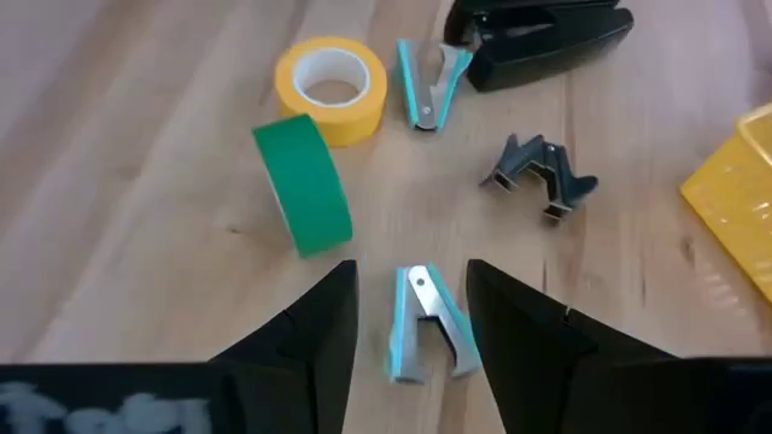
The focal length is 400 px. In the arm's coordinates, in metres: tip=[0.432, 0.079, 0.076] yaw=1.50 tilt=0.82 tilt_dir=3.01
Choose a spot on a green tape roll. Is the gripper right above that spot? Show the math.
Green tape roll: at (293, 150)
Going straight down, the gripper lands at: (398, 328)
Error right in the picture: about -0.044 m
Error up in the picture: about 0.058 m
Picture right, in the arm's axes = (cos(yaw), sin(yaw)) = (cos(1.50), sin(1.50)) = (0.071, 0.997)
Picture up, in the arm's axes = (-sin(yaw), cos(yaw)) = (-0.997, 0.071)
Move = error right * picture right + error up * picture up = -0.044 * (0.071, 0.997) + 0.058 * (-0.997, 0.071) = (-0.061, -0.040) m
New position = tip + move = (0.432, 0.079) + (-0.061, -0.040) = (0.371, 0.039) m
Length of the move = sqrt((-0.061)^2 + (-0.040)^2) = 0.073 m
Lined up (within 0.02 m)? 0.073 >= 0.02, so no
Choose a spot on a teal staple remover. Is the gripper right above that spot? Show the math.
Teal staple remover: at (427, 97)
Going straight down, the gripper lands at: (398, 328)
Error right in the picture: about 0.018 m
Error up in the picture: about 0.131 m
Picture right, in the arm's axes = (cos(yaw), sin(yaw)) = (cos(1.50), sin(1.50)) = (0.071, 0.997)
Picture up, in the arm's axes = (-sin(yaw), cos(yaw)) = (-0.997, 0.071)
Move = error right * picture right + error up * picture up = 0.018 * (0.071, 0.997) + 0.131 * (-0.997, 0.071) = (-0.129, 0.027) m
New position = tip + move = (0.432, 0.079) + (-0.129, 0.027) = (0.303, 0.106) m
Length of the move = sqrt((-0.129)^2 + 0.027^2) = 0.132 m
Lined up (within 0.02 m)? 0.132 >= 0.02, so no
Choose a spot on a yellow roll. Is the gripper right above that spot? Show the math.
Yellow roll: at (326, 59)
Going straight down, the gripper lands at: (398, 328)
Error right in the picture: about -0.042 m
Error up in the picture: about 0.149 m
Picture right, in the arm's axes = (cos(yaw), sin(yaw)) = (cos(1.50), sin(1.50)) = (0.071, 0.997)
Picture up, in the arm's axes = (-sin(yaw), cos(yaw)) = (-0.997, 0.071)
Move = error right * picture right + error up * picture up = -0.042 * (0.071, 0.997) + 0.149 * (-0.997, 0.071) = (-0.152, -0.031) m
New position = tip + move = (0.432, 0.079) + (-0.152, -0.031) = (0.280, 0.048) m
Length of the move = sqrt((-0.152)^2 + (-0.031)^2) = 0.155 m
Lined up (within 0.02 m)? 0.155 >= 0.02, so no
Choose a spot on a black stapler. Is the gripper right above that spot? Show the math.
Black stapler: at (537, 36)
Going straight down, the gripper lands at: (398, 328)
Error right in the picture: about 0.085 m
Error up in the picture: about 0.171 m
Picture right, in the arm's axes = (cos(yaw), sin(yaw)) = (cos(1.50), sin(1.50)) = (0.071, 0.997)
Picture up, in the arm's axes = (-sin(yaw), cos(yaw)) = (-0.997, 0.071)
Move = error right * picture right + error up * picture up = 0.085 * (0.071, 0.997) + 0.171 * (-0.997, 0.071) = (-0.164, 0.097) m
New position = tip + move = (0.432, 0.079) + (-0.164, 0.097) = (0.268, 0.176) m
Length of the move = sqrt((-0.164)^2 + 0.097^2) = 0.191 m
Lined up (within 0.02 m)? 0.191 >= 0.02, so no
